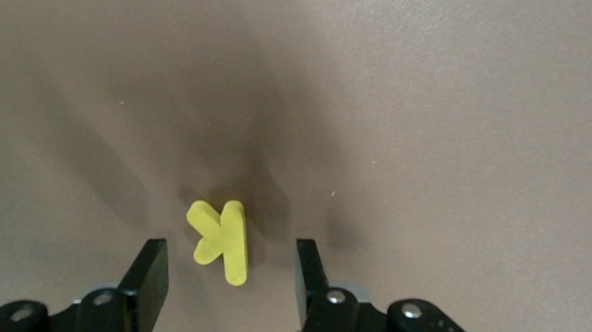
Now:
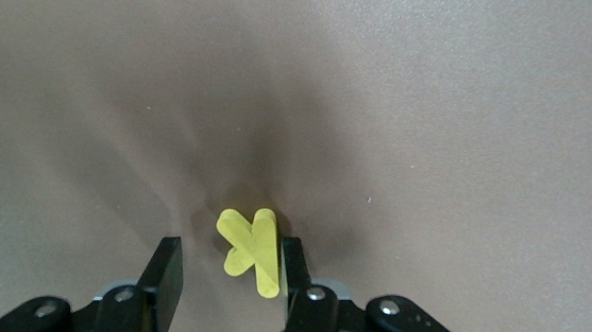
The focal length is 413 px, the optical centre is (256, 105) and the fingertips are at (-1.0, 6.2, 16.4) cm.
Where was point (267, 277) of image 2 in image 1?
[234, 265]
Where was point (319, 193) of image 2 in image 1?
[301, 187]
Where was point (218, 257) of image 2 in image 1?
[189, 246]
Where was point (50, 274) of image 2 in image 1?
[26, 261]
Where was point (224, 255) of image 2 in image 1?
[194, 245]
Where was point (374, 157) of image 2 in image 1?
[361, 152]
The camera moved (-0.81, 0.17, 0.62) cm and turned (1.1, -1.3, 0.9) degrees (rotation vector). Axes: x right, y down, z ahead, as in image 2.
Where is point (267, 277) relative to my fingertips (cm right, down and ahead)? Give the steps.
Match in image 1: (234, 265)
Lens distortion: small
With the camera's turn undone = (234, 265) rotated by (-1.1, 1.3, -0.9) degrees = (246, 274)
Shift in x = 246 - 267 = -21 px
Pixels from centre = 246 - 256 = -10 px
Depth = (focal length * move right - pixels from centre * move ahead) / shift = (413 * (-0.81) - (-10) * 0.62) / (-21) = (-334.53 - (-6.2)) / (-21) = -328.33 / (-21) = 15.6 cm
Right of the camera = (x - centre x) * depth / focal length = (267 - 256) * 15.6 / 413 = 0.4 cm
Down from the camera = (y - centre y) * depth / focal length = (277 - 105) * 15.6 / 413 = 6.5 cm
Offset = (right, down, depth) - fingertips = (0.4, 6.5, 15.6) - (-1.0, 6.2, 16.4) = (1.4, 0.3, -0.8) cm
Would the fingertips close on that exact spot? yes
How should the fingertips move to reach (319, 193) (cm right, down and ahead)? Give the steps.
Match in image 1: (301, 187)
Lens distortion: small
With the camera's turn undone = (301, 187) rotated by (-1.1, 1.3, -0.9) degrees = (312, 195)
Shift in x = 312 - 319 = -7 px, too small to triangulate
Depth by eye: about 15.5 cm
Right of the camera = (x - centre x) * depth / focal length = (319 - 256) * 15.5 / 413 = 2.4 cm
Down from the camera = (y - centre y) * depth / focal length = (193 - 105) * 15.5 / 413 = 3.3 cm
Offset = (right, down, depth) - fingertips = (2.4, 3.3, 15.5) - (-1.0, 6.2, 16.4) = (3.4, -2.9, -0.9) cm
Would the fingertips close on that exact spot? no
